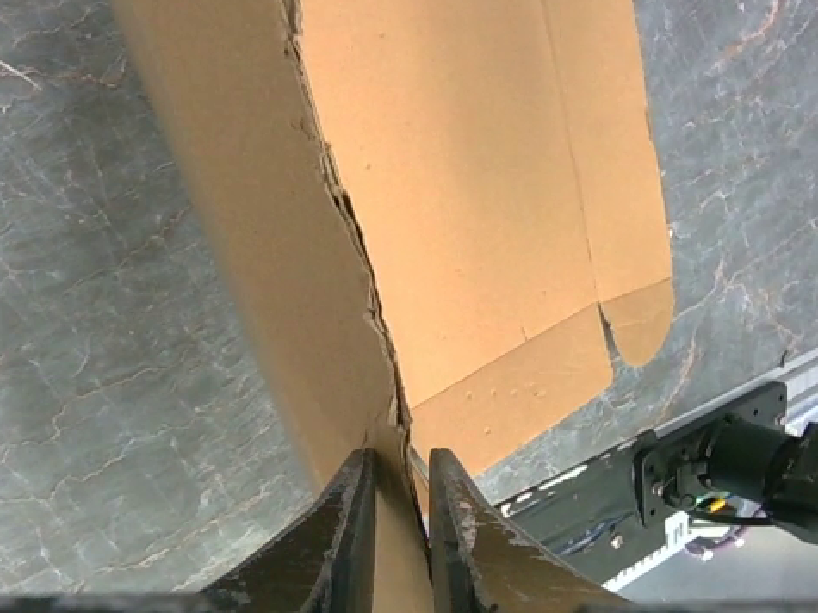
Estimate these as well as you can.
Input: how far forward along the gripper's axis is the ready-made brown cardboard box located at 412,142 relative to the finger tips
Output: Roughly 25.6 centimeters.
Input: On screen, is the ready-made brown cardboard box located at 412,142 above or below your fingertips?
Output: Above.
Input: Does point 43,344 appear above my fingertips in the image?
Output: Yes.
